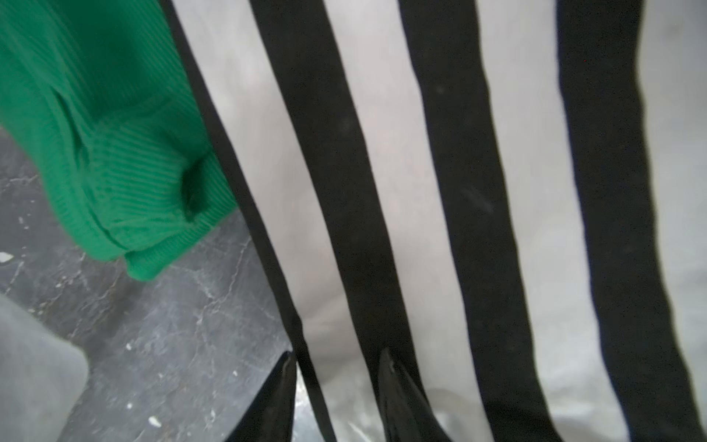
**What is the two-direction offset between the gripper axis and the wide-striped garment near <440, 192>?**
Right 1.3 in, then up 2.3 in

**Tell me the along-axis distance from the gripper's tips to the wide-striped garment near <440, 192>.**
0.6 in

